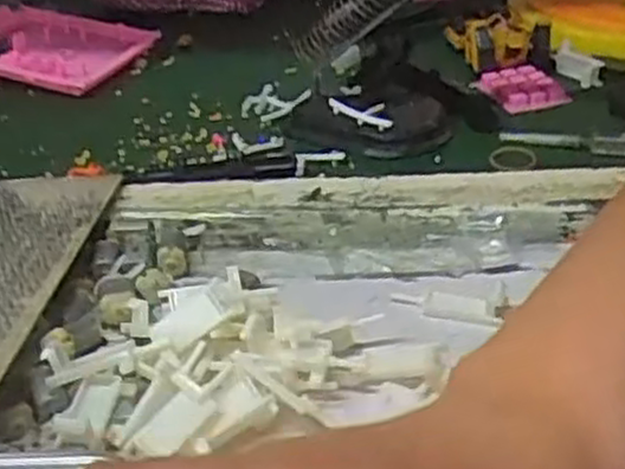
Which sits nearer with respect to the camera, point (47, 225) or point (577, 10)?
point (47, 225)

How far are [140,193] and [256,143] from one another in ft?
0.34

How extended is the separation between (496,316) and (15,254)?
25.5 centimetres

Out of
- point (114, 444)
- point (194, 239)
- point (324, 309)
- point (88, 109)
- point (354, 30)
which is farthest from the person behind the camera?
point (88, 109)

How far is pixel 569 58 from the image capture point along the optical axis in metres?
0.68

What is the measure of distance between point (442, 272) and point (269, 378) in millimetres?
136

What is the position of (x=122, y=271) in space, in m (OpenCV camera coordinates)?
(-0.106, 0.021, 0.474)

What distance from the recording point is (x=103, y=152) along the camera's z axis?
0.63m

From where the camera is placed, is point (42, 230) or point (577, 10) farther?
point (577, 10)

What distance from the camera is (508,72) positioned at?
0.68 meters

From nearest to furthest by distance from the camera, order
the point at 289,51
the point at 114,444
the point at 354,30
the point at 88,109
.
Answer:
1. the point at 114,444
2. the point at 354,30
3. the point at 88,109
4. the point at 289,51

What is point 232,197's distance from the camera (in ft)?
1.77

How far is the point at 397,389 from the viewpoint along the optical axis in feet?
1.31

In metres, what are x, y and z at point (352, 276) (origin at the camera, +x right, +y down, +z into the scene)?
(0.022, 0.023, 0.485)

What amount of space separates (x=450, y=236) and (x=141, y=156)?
0.23 m

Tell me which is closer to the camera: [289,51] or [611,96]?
[611,96]

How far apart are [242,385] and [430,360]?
89 millimetres

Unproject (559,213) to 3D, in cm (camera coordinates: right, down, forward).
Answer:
(14.1, -1.2, 50.4)

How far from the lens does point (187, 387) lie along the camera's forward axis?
1.235 feet

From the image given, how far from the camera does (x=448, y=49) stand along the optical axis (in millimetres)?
732

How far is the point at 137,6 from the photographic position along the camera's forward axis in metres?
0.89

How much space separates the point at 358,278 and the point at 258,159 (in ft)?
0.48

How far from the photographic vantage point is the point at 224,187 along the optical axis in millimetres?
548
